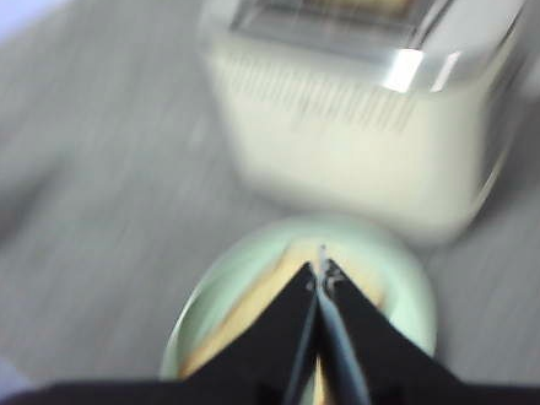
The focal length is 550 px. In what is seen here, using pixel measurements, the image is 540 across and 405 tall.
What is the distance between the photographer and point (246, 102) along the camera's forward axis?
1.544ft

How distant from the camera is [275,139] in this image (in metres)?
0.485

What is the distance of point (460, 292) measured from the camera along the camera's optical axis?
1.433ft

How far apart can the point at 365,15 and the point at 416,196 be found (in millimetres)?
149

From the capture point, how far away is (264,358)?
8.8 cm

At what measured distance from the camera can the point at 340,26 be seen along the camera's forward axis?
386 millimetres

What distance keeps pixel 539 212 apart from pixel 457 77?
0.185 metres

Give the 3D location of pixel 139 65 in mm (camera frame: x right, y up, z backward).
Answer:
(-174, 184, -751)

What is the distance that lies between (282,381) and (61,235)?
0.535 meters

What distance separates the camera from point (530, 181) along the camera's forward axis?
0.490 metres

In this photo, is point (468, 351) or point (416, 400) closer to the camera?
point (416, 400)

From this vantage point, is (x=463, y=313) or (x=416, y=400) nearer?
(x=416, y=400)

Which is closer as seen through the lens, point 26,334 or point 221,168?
point 26,334

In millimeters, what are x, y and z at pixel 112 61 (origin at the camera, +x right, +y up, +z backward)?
(-215, 193, -772)

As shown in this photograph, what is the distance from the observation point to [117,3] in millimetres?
883

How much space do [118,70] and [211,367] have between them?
72.4cm

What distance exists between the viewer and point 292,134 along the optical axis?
1.521ft

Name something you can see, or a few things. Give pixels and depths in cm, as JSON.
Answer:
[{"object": "bread", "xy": [243, 311], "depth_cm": 44.2}, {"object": "toaster", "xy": [372, 102], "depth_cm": 38.6}, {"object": "plate", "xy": [409, 300], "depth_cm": 43.0}]
